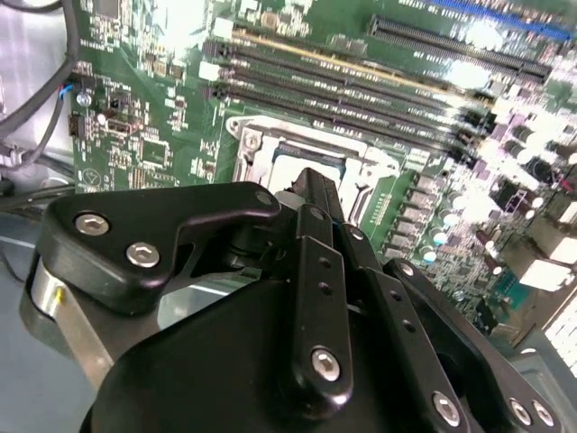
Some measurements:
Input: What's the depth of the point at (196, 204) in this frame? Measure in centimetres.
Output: 9.6 cm
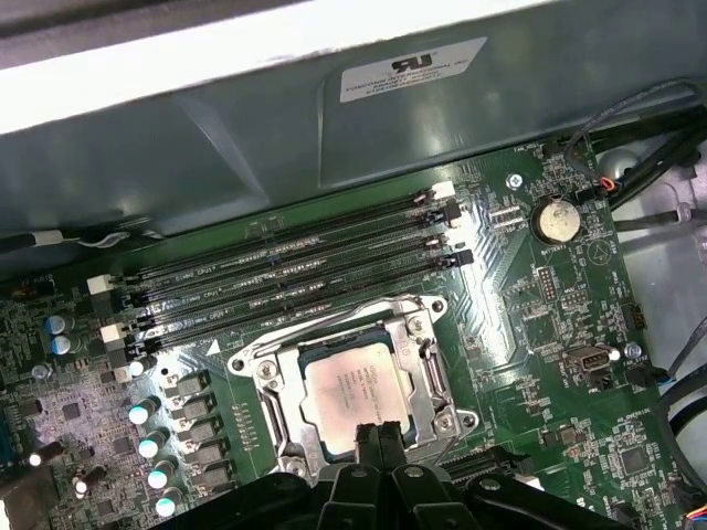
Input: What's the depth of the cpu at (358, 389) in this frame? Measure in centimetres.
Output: 19.4 cm
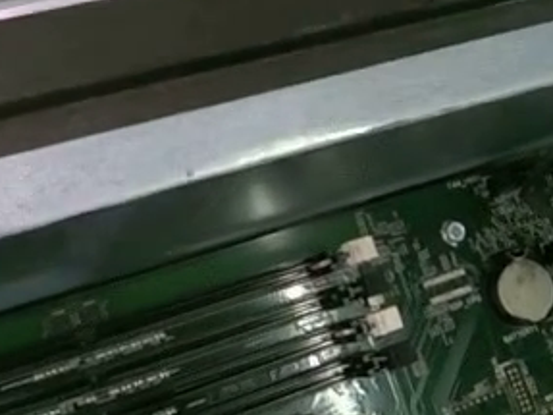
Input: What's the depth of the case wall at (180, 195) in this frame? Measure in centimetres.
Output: 7.1 cm
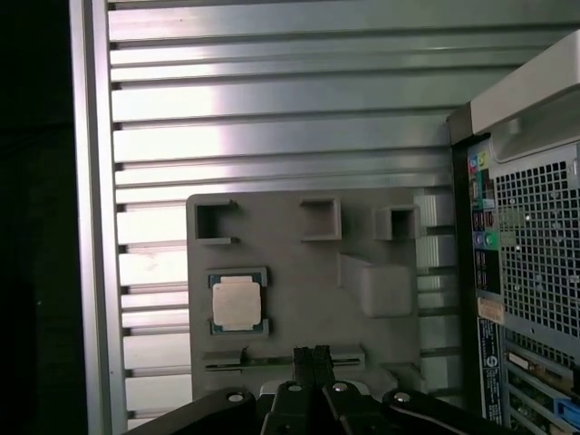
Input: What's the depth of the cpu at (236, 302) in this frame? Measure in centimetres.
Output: 32.4 cm
